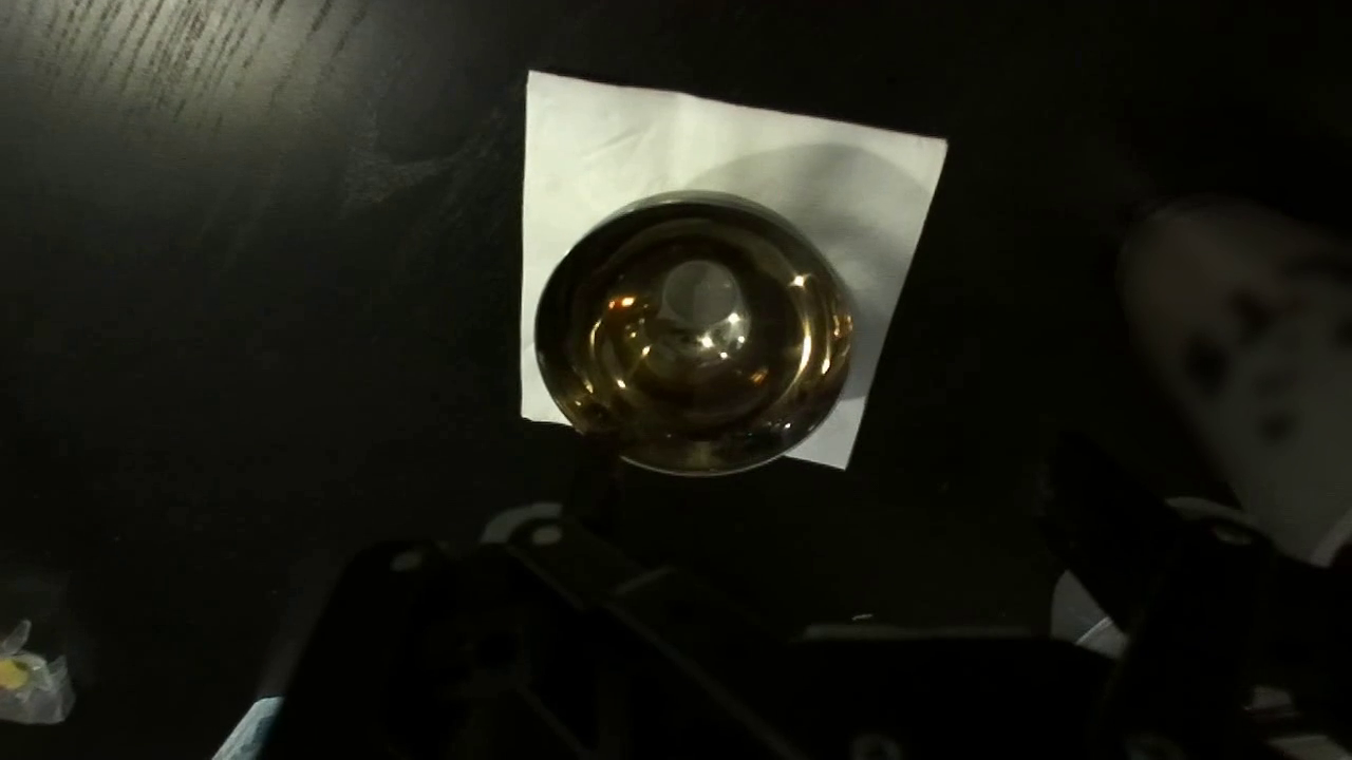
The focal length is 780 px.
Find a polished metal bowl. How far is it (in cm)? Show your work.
Position in the image: (692, 318)
Edges: (590, 232), (799, 441)
Span in the image = √((799 − 590)² + (441 − 232)²) = 296 px
Real span ≈ 11.6 cm
Depth = focal length × real span / span in the image = 780 × 11.6 / 296 = 30.6 cm
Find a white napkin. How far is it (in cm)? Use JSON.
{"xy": [626, 144], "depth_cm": 31.3}
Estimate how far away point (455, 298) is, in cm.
36.0
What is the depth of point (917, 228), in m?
0.322
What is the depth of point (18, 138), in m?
0.337
